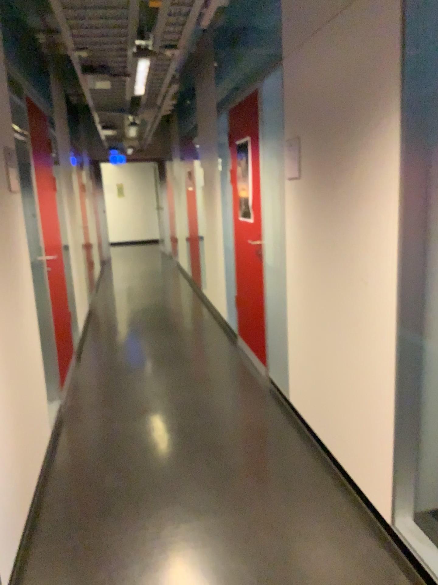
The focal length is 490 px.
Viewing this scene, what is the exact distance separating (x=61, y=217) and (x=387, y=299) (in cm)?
304

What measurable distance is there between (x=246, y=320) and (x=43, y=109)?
2.50m

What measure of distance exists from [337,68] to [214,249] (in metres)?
2.84

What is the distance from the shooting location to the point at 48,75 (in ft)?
14.2

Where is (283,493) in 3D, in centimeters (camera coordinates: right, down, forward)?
(32, 101, 240)

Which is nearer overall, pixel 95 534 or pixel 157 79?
pixel 95 534

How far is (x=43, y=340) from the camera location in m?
3.15

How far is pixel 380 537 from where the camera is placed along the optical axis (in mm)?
2096

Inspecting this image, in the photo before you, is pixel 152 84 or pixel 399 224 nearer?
pixel 399 224

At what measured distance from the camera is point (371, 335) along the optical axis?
2.02 meters

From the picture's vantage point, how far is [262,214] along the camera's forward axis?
3.46 metres

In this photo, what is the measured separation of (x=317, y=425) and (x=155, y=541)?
1.06m

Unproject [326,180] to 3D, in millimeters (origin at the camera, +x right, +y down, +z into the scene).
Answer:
(513, -500, 2338)

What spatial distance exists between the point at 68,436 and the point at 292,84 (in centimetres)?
243

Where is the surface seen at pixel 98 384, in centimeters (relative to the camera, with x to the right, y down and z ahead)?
(-96, 78, 395)

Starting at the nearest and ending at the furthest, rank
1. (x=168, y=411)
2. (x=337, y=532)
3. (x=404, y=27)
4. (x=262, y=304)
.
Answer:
(x=404, y=27)
(x=337, y=532)
(x=168, y=411)
(x=262, y=304)

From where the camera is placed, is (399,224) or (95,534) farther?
(95,534)

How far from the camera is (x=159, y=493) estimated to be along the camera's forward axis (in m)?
2.44

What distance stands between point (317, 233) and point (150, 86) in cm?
214

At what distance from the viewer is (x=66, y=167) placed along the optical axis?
173 inches

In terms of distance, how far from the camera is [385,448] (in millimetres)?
1995

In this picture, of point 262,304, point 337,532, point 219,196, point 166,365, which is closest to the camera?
point 337,532

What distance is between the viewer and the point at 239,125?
13.1 ft
